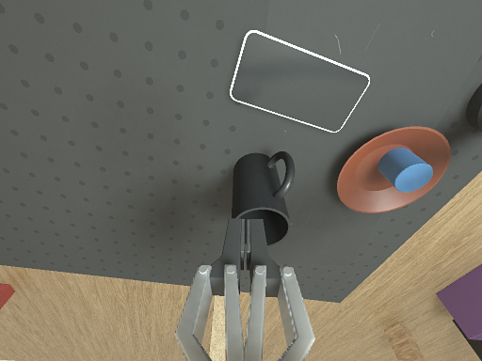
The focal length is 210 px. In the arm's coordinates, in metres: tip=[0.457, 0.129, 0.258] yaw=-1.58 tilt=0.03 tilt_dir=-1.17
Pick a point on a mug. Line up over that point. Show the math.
Mug: pixel (262, 194)
Spot straight below the gripper: (242, 134)
Gap right in the image ≈ 0.020 m
Gap up in the image ≈ -0.029 m
Image right, in the arm's axes = (cos(yaw), sin(yaw)) = (cos(-1.58), sin(-1.58)) = (-0.009, -1.000)
Image up, in the arm's axes = (-sin(yaw), cos(yaw)) = (1.000, -0.009)
Move = gap right × image right + gap up × image up = 0.020 × (-0.009, -1.000) + (-0.029) × (1.000, -0.009) = (-0.029, -0.020) m
New position = tip + move = (0.457, 0.129) + (-0.029, -0.020) = (0.428, 0.109) m
Distance to move = √((-0.029)² + (-0.020)²) = 0.035 m
Lined up before the move (within 0.02 m)? 0.035 ≥ 0.02, so no
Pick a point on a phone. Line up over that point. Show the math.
Phone: pixel (296, 83)
Spot straight below the gripper: (242, 134)
Gap right in the image ≈ 0.061 m
Gap up in the image ≈ 0.067 m
Image right, in the arm's axes = (cos(yaw), sin(yaw)) = (cos(-1.58), sin(-1.58)) = (-0.009, -1.000)
Image up, in the arm's axes = (-sin(yaw), cos(yaw)) = (1.000, -0.009)
Move = gap right × image right + gap up × image up = 0.061 × (-0.009, -1.000) + 0.067 × (1.000, -0.009) = (0.066, -0.062) m
New position = tip + move = (0.457, 0.129) + (0.066, -0.062) = (0.523, 0.067) m
Distance to move = √(0.066² + (-0.062)²) = 0.091 m
Lined up before the move (within 0.02 m)? 0.091 ≥ 0.02, so no
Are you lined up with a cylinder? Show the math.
Cylinder: pixel (405, 169)
Spot straight below the gripper: (242, 134)
Gap right in the image ≈ 0.206 m
Gap up in the image ≈ -0.029 m
Image right, in the arm's axes = (cos(yaw), sin(yaw)) = (cos(-1.58), sin(-1.58)) = (-0.009, -1.000)
Image up, in the arm's axes = (-sin(yaw), cos(yaw)) = (1.000, -0.009)
Move = gap right × image right + gap up × image up = 0.206 × (-0.009, -1.000) + (-0.029) × (1.000, -0.009) = (-0.031, -0.206) m
New position = tip + move = (0.457, 0.129) + (-0.031, -0.206) = (0.426, -0.077) m
Distance to move = √((-0.031)² + (-0.206)²) = 0.208 m
Lined up (within 0.02 m)? 0.208 ≥ 0.02, so no
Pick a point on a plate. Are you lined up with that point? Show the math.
Plate: pixel (368, 180)
Spot straight below the gripper: (242, 134)
Gap right in the image ≈ 0.197 m
Gap up in the image ≈ -0.077 m
Image right, in the arm's axes = (cos(yaw), sin(yaw)) = (cos(-1.58), sin(-1.58)) = (-0.009, -1.000)
Image up, in the arm's axes = (-sin(yaw), cos(yaw)) = (1.000, -0.009)
Move = gap right × image right + gap up × image up = 0.197 × (-0.009, -1.000) + (-0.077) × (1.000, -0.009) = (-0.079, -0.196) m
New position = tip + move = (0.457, 0.129) + (-0.079, -0.196) = (0.378, -0.067) m
Distance to move = √((-0.079)² + (-0.196)²) = 0.211 m
Lined up (within 0.02 m)? 0.211 ≥ 0.02, so no
